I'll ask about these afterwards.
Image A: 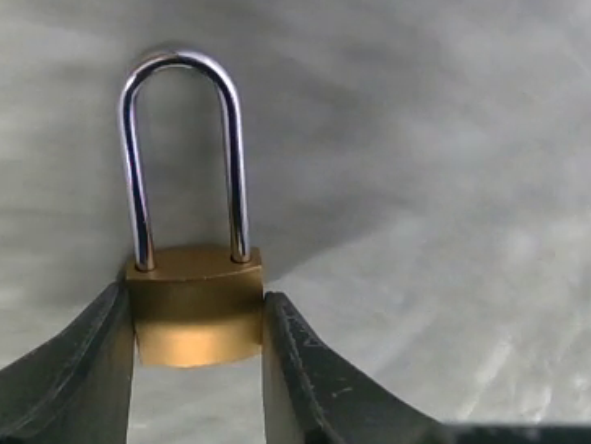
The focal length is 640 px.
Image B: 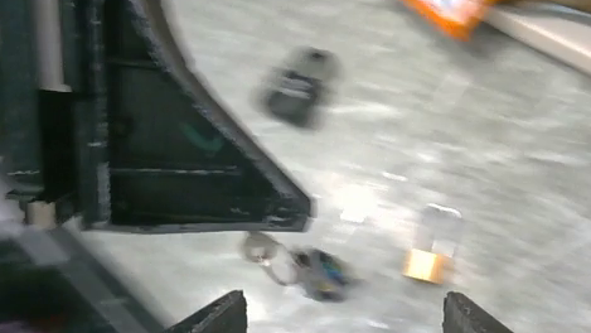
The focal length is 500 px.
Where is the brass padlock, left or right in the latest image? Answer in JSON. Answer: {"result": "right"}
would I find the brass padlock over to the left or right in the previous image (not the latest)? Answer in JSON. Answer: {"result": "left"}
